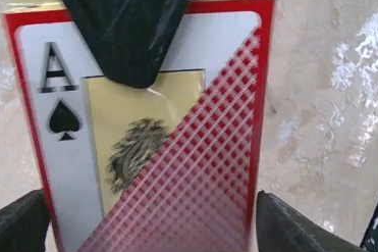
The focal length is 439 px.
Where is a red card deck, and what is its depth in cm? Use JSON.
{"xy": [145, 155], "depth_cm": 12.6}
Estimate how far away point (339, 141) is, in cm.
28.6
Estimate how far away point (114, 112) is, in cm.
11.8
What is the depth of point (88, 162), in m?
0.126
